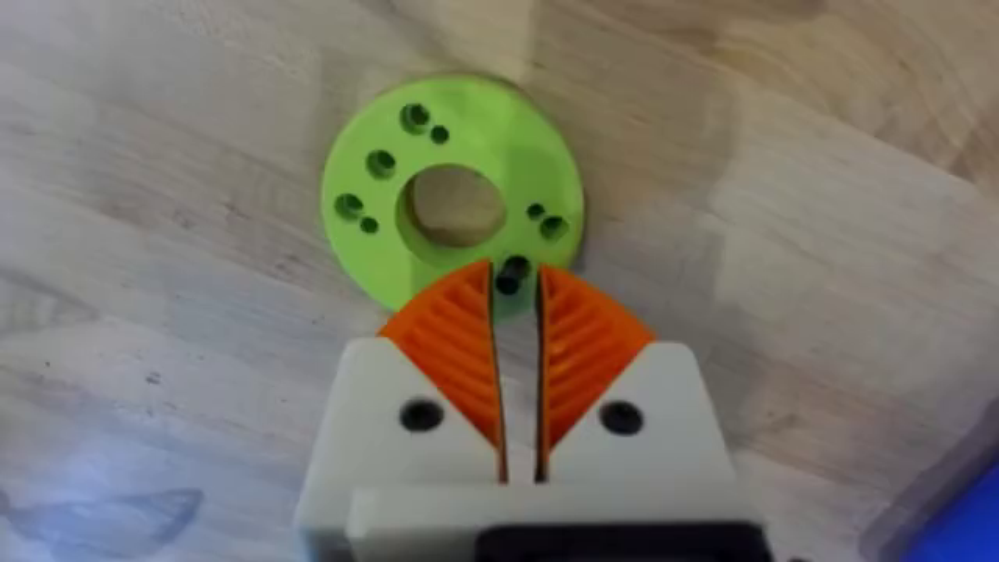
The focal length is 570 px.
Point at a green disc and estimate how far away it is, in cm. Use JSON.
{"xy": [453, 119], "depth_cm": 17.8}
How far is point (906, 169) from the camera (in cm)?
20.0
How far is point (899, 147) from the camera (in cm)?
19.6
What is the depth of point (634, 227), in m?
0.213
